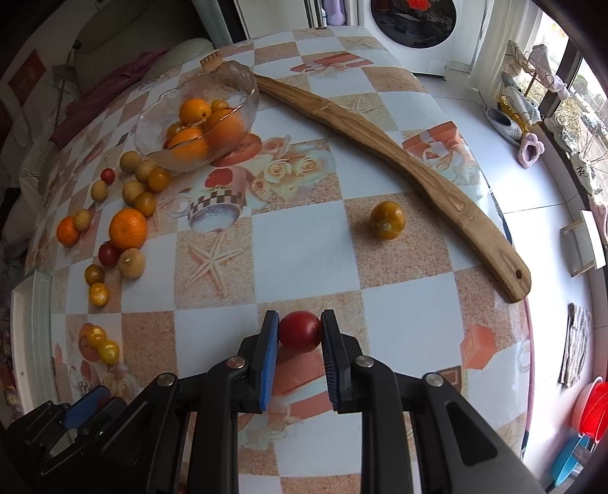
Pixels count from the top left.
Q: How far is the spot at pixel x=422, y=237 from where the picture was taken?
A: Approx. 5.6 in
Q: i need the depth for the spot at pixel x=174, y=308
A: Approx. 6.1 in
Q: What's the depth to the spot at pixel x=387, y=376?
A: Approx. 2.6 in
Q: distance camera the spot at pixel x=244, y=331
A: Approx. 5.6 in
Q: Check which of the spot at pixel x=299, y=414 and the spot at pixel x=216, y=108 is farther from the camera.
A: The spot at pixel x=216, y=108
